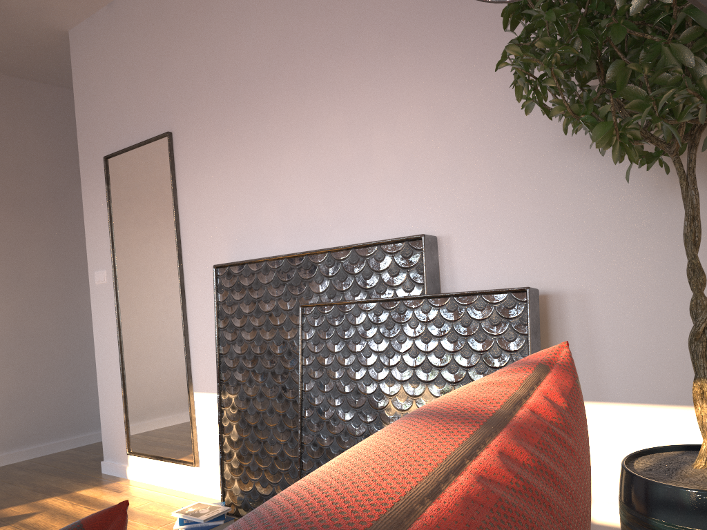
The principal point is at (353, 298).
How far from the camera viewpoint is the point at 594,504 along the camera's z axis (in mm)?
2044

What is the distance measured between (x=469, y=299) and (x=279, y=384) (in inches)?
42.1

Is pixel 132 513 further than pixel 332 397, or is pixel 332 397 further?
pixel 132 513

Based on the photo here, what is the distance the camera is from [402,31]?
2.41 m

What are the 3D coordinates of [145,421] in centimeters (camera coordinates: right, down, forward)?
(-125, 74, 366)

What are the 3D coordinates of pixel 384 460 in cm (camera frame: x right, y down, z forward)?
(2, 8, 30)

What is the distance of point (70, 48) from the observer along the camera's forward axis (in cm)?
401

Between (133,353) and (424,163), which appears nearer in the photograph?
(424,163)

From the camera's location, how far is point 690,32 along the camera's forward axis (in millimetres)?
1272

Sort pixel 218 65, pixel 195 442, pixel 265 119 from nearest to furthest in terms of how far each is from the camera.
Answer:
pixel 265 119, pixel 218 65, pixel 195 442

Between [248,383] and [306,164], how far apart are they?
3.49 feet

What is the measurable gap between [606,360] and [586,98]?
2.95ft

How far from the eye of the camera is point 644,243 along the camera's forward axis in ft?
6.26

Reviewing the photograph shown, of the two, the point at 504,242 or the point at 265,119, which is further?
the point at 265,119

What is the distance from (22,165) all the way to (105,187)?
1.35 m

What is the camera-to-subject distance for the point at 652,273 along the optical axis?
190 cm

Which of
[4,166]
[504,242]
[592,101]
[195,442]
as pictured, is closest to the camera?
[592,101]

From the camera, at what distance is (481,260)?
2.26m

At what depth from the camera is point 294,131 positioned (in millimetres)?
2804

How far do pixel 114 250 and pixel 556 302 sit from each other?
2764mm

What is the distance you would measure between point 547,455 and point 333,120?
8.04 ft

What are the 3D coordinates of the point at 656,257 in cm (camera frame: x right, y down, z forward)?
(94, -13, 189)

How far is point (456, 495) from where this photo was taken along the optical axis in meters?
0.27
